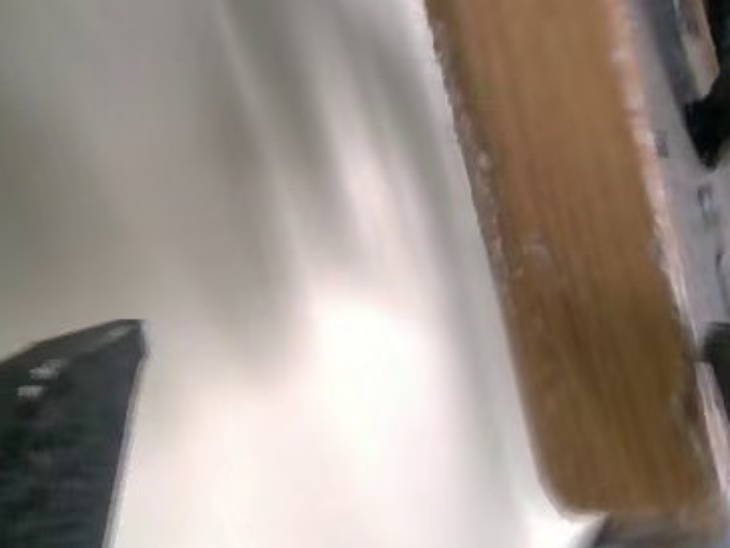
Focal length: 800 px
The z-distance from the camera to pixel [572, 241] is 9.4 cm.
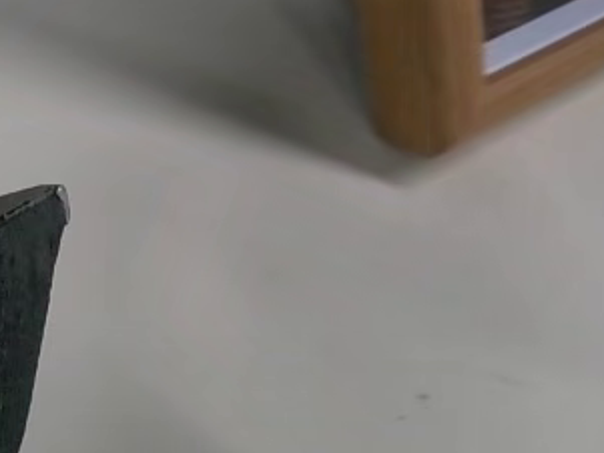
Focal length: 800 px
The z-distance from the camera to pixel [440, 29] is 16.7 cm.
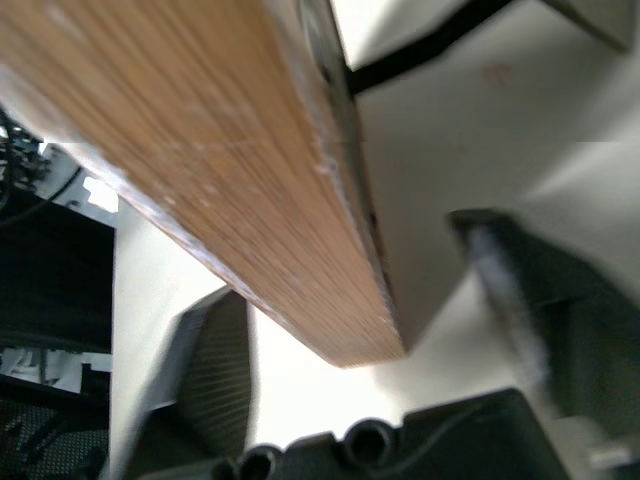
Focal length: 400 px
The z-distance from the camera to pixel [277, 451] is 6.1 cm.
